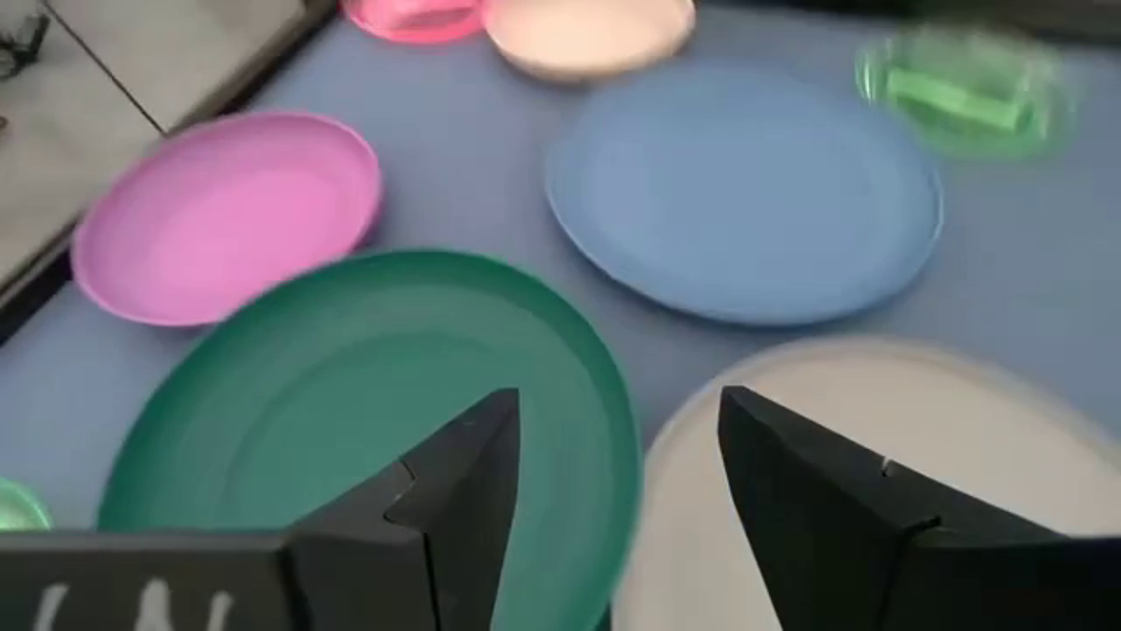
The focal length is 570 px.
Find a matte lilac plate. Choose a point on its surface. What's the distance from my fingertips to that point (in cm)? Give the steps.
Where the fingertips would meet: at (618, 420), depth ≈ 11.0 cm
Matte lilac plate: at (225, 209), depth ≈ 40.4 cm
Ahead = object depth − fingertip depth = 40.4 − 11.0 = 29.4 cm
Right of the fingertips ≈ -25.4 cm
Down from the fingertips ≈ -10.0 cm
Straight-line distance = √(ahead² + right² + down²) = √(29.4² + (-25.4)² + (-10.0)²) = 40.1 cm
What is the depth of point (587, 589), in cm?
25.0
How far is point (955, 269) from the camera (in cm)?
35.5
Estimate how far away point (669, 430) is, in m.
0.297
